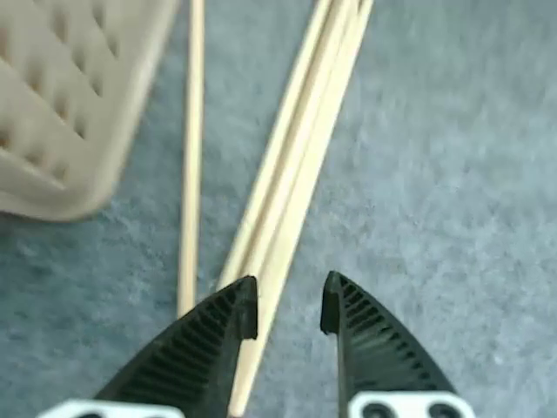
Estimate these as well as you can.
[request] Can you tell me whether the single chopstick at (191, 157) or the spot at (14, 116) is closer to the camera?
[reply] spot at (14, 116)
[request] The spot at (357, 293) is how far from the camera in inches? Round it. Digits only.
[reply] 4
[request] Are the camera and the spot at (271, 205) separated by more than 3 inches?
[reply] yes
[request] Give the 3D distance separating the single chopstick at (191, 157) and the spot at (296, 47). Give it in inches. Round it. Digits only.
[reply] 3
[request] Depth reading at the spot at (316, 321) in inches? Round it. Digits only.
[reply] 6
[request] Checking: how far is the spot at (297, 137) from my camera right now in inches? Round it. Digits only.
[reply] 6
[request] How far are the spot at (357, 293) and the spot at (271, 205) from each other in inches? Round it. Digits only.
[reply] 2
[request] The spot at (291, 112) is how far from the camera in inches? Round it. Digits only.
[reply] 6
